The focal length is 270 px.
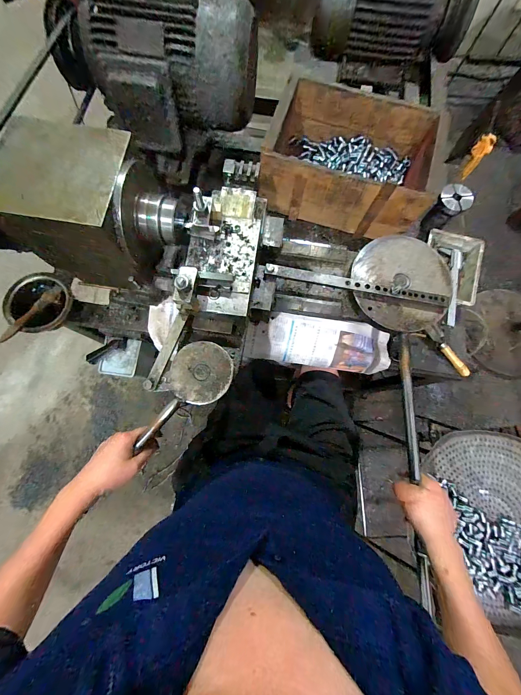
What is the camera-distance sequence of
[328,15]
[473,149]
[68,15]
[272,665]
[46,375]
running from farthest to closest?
[46,375] > [473,149] > [328,15] > [68,15] > [272,665]

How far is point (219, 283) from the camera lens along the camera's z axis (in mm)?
434

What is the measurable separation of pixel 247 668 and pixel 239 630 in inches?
0.68

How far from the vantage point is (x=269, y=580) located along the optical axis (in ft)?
0.670

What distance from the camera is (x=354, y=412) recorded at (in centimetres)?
129.4

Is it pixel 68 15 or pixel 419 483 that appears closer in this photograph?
pixel 419 483

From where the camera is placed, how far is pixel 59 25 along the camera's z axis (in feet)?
1.624

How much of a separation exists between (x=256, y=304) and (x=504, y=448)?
65.8 centimetres

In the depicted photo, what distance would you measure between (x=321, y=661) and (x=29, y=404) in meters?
1.535

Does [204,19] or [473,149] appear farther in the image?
[473,149]

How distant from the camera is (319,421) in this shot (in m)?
0.603

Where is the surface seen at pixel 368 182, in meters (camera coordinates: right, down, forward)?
(0.214, -0.327, 0.542)

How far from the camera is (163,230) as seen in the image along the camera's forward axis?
0.416 m

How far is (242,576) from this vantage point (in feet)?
0.687

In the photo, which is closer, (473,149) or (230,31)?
(230,31)

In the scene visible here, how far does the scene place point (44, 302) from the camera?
579 mm

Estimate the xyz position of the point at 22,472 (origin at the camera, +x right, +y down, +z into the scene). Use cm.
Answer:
(-105.6, 55.5, 121.1)

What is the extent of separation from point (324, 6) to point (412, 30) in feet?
0.703

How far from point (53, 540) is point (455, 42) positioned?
1226mm

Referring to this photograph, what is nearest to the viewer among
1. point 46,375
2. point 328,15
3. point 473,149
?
point 328,15

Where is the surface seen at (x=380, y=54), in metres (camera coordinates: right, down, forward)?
(0.298, -0.728, 0.681)

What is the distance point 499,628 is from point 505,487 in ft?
0.892

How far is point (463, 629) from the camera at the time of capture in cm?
33.2
